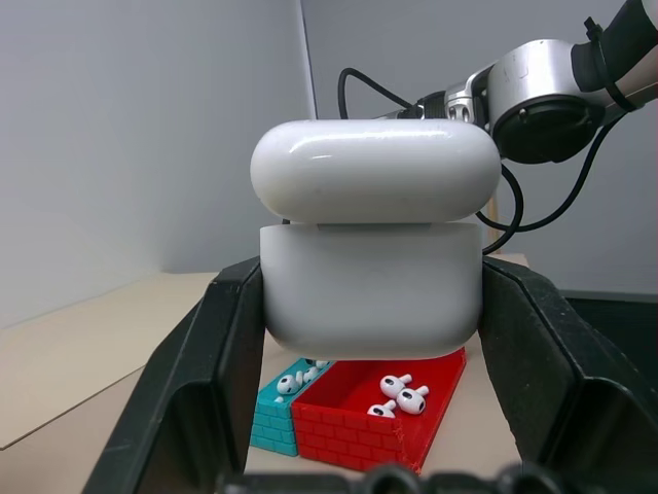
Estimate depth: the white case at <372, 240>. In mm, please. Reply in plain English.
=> The estimated depth of the white case at <372, 240> from the camera is 87mm.
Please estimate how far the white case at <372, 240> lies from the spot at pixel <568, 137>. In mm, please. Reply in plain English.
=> Between the white case at <372, 240> and the spot at pixel <568, 137>, the distance is 254mm.
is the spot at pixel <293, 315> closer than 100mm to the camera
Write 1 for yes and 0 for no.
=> 1
